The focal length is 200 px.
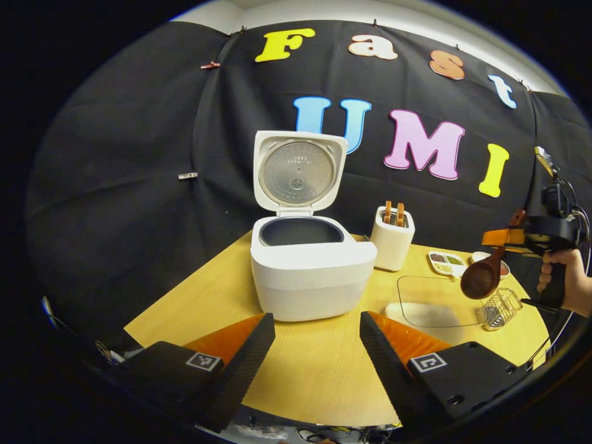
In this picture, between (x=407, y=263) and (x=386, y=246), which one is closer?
(x=386, y=246)

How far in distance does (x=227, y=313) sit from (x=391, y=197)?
757 millimetres

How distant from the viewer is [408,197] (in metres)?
0.734

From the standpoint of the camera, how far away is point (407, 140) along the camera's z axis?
65.9 centimetres

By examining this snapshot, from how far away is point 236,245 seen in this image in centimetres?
67.0

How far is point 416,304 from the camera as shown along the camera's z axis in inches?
15.77

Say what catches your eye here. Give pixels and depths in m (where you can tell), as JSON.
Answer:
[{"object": "table", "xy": [314, 383]}, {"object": "rice cooker", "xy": [314, 278], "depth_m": 0.298}, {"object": "wire chopstick holder", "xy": [500, 308]}, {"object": "wooden spoon", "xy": [481, 279]}]

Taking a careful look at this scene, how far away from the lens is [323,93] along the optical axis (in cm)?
67.9

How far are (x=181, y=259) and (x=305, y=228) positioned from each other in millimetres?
741

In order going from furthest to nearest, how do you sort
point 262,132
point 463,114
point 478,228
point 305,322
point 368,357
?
1. point 478,228
2. point 463,114
3. point 262,132
4. point 305,322
5. point 368,357

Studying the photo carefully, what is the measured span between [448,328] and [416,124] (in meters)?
0.839

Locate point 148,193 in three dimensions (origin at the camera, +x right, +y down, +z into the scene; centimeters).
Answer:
(-63.8, -14.2, 67.2)

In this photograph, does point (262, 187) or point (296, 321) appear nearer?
point (296, 321)

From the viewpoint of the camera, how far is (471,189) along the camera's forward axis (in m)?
0.620

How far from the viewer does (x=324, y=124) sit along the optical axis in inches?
28.96

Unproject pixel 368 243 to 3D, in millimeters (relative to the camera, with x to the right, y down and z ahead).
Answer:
(130, 44, 339)

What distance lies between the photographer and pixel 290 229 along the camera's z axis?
1.793 feet

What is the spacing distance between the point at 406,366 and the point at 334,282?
0.829 feet
